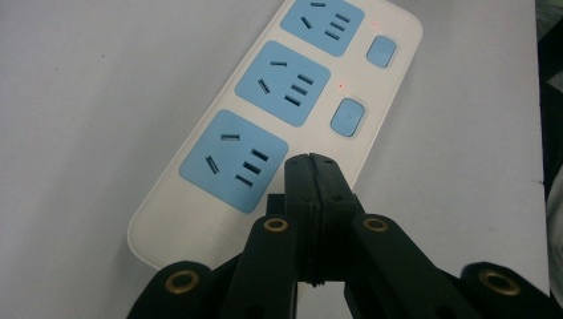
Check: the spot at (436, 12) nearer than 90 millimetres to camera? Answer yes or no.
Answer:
no
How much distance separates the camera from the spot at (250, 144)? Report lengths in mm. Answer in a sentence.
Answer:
The spot at (250, 144) sits 121 millimetres from the camera.
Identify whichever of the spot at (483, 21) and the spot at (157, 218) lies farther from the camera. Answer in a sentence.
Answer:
From the camera's viewpoint, the farther of the spot at (483, 21) and the spot at (157, 218) is the spot at (483, 21).
